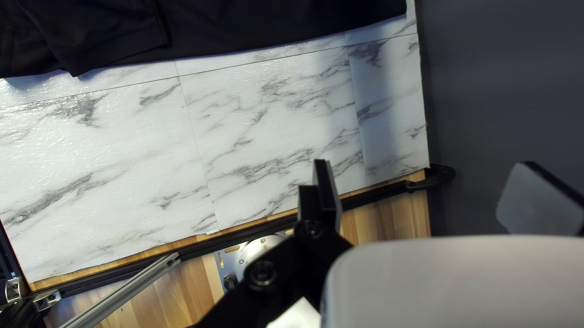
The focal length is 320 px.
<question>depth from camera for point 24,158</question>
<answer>around 478 mm</answer>
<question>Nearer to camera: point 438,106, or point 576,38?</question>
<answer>point 576,38</answer>
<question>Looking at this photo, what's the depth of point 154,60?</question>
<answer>around 504 mm</answer>
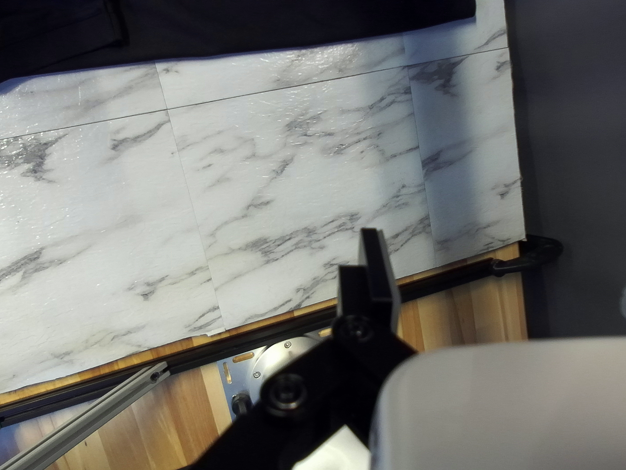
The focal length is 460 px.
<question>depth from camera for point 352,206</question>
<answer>around 602 mm</answer>
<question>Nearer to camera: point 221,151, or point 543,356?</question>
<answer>point 543,356</answer>
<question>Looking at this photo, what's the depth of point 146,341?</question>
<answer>around 558 mm</answer>
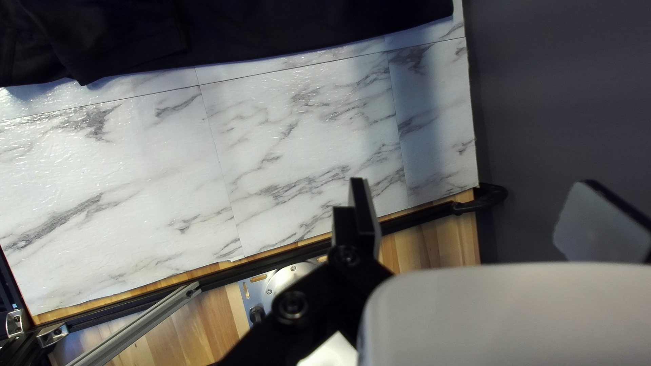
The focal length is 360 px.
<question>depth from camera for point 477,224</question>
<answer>around 713 mm</answer>
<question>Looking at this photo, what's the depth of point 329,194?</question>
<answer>around 606 mm</answer>
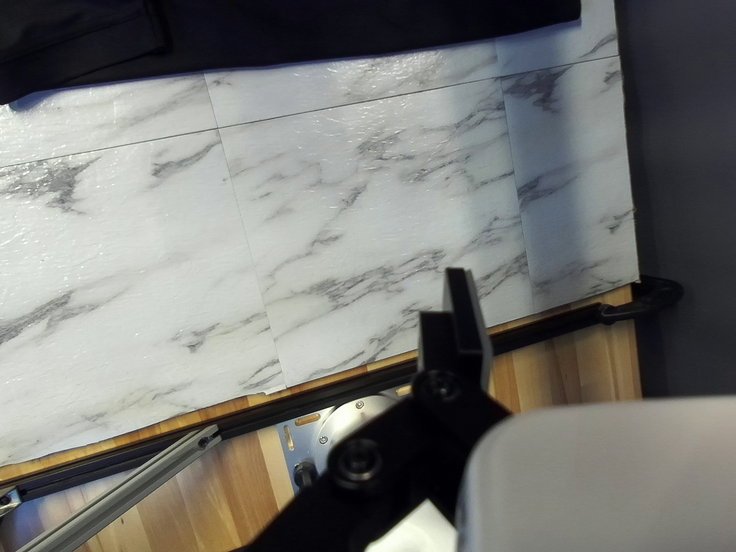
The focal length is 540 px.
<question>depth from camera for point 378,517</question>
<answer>around 95 mm</answer>
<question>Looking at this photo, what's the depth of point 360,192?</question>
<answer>around 571 mm</answer>
